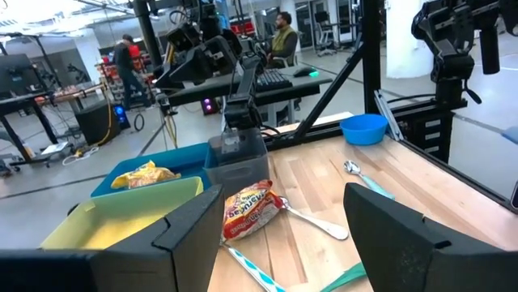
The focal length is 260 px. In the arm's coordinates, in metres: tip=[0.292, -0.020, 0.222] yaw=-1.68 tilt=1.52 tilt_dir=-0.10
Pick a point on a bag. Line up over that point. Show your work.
Bag: at (250, 210)
Where the gripper would land: below the image
Gap right in the image ≈ -0.067 m
Gap up in the image ≈ 0.259 m
Image right, in the arm's axes = (cos(yaw), sin(yaw)) = (cos(-1.68), sin(-1.68)) = (-0.109, -0.994)
Image up, in the arm's axes = (-sin(yaw), cos(yaw)) = (0.994, -0.109)
Move = gap right × image right + gap up × image up = -0.067 × (-0.109, -0.994) + 0.259 × (0.994, -0.109) = (0.265, 0.038) m
New position = tip + move = (0.292, -0.020) + (0.265, 0.038) = (0.557, 0.018) m
Length of the move = √(0.265² + 0.038²) = 0.268 m
Lined up before moving (within 0.02 m)? 0.268 ≥ 0.02, so no
